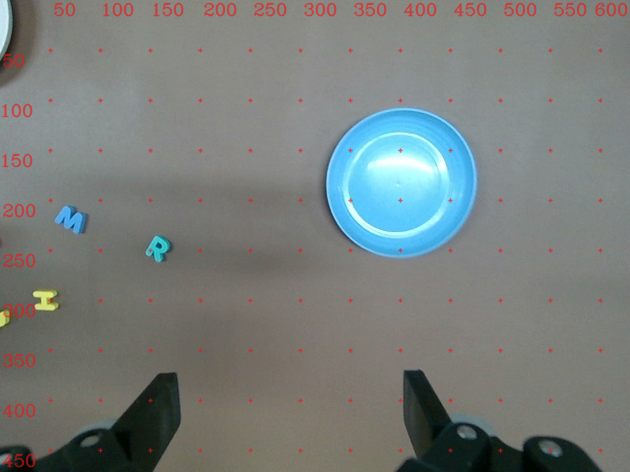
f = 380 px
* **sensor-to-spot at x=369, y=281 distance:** 0.56 m
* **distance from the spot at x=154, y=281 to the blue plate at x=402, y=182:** 0.39 m
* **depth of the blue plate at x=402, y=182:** 0.52 m
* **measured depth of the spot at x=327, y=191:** 0.51 m
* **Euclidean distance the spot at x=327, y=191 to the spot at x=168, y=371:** 0.38 m
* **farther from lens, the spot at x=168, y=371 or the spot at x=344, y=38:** The spot at x=168, y=371
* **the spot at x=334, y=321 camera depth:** 0.57 m
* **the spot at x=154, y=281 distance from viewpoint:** 0.57 m
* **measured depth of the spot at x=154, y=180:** 0.55 m
